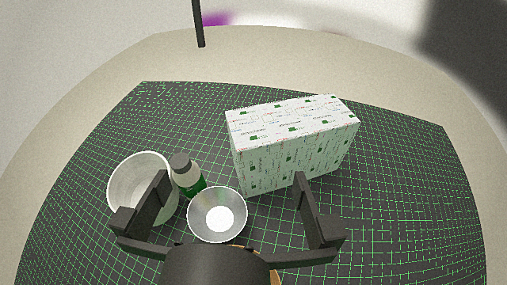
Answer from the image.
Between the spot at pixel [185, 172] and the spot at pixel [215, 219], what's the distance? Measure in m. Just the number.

0.09

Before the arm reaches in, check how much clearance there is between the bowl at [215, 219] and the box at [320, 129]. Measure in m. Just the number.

0.01

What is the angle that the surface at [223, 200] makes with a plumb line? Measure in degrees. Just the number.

40

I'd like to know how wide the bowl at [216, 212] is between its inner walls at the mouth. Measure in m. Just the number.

0.09

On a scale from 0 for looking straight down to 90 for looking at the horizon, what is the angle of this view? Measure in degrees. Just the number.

42

